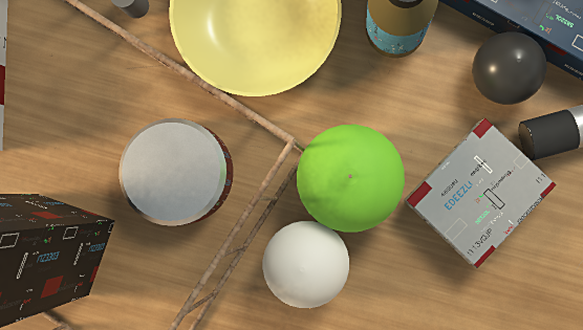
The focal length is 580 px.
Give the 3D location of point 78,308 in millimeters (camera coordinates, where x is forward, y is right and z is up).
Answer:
(503, -176, -120)

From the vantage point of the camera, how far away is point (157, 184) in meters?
0.466

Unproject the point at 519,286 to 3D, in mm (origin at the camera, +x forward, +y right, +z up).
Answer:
(464, 187, -100)

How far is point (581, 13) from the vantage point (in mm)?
434

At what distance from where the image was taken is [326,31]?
0.474 meters

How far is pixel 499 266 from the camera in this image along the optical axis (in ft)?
1.532

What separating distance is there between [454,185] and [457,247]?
4.8cm

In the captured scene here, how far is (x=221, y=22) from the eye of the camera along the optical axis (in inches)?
19.65

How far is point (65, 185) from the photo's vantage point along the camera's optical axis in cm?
51.0

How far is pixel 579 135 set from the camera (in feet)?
1.428

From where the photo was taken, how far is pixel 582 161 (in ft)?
1.522
